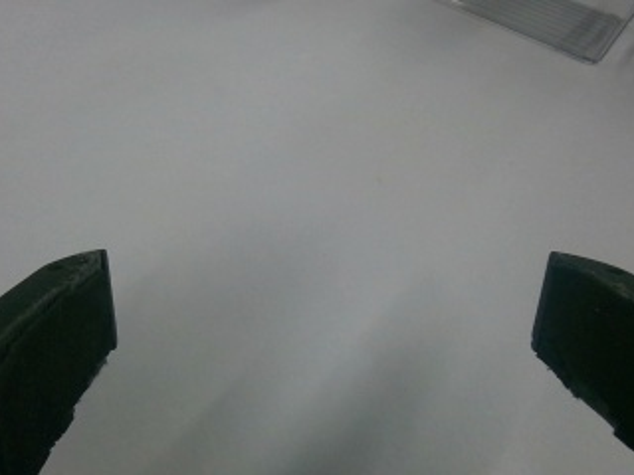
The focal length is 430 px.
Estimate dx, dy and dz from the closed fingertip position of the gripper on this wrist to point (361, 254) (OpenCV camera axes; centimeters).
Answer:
(1.7, -0.1, 6.1)

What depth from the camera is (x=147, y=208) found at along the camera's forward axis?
0.173 meters

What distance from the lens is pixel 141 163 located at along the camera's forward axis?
188 mm

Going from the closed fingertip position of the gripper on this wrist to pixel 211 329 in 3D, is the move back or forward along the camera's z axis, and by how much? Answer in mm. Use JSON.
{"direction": "forward", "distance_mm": 32}

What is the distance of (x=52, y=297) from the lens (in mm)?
65

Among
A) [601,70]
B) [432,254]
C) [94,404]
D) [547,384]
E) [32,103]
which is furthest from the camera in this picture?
[601,70]

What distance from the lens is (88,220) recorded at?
0.165 meters

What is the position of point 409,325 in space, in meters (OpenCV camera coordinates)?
(0.033, 0.032, 0.159)

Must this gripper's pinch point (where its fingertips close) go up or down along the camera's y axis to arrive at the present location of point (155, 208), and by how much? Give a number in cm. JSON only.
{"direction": "up", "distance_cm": 1.9}

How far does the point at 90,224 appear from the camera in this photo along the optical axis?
6.46 inches

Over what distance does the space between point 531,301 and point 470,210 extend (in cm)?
4.8

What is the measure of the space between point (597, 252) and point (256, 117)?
16.8cm

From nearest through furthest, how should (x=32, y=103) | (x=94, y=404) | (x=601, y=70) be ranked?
(x=94, y=404) < (x=32, y=103) < (x=601, y=70)

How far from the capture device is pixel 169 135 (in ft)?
0.661

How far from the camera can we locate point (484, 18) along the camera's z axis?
0.321 meters

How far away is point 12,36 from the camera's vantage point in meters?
0.233

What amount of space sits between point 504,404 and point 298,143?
13.9cm

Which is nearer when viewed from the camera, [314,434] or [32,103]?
[314,434]

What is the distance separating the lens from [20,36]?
0.768 feet

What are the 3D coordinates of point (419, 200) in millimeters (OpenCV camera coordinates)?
(46, -17, 198)

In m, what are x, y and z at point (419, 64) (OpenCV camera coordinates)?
(0.062, -0.107, 0.270)

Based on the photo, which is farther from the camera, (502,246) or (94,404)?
(502,246)

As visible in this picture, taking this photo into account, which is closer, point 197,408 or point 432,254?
point 197,408

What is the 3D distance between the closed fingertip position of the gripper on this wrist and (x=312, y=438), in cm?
5.6

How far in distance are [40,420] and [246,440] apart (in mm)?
76

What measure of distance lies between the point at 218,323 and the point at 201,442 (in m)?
0.039
